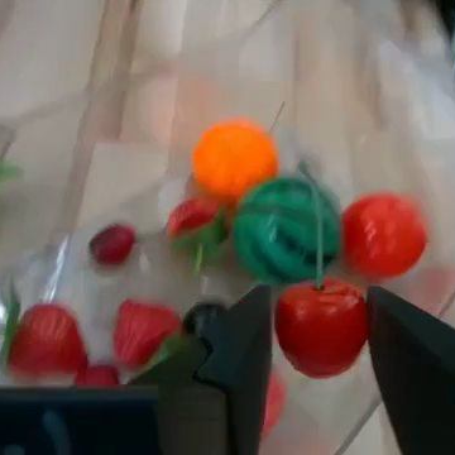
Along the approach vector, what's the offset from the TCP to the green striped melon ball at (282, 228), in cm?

9.0 cm.

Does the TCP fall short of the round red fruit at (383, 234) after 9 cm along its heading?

Yes.

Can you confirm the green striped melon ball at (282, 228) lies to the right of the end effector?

No.

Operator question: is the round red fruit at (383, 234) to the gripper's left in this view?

No.

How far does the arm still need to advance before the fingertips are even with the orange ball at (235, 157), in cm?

13.6 cm.

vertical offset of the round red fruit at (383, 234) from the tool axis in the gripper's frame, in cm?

2.6 cm down.

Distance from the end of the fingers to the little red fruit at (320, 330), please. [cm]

1.2 cm.

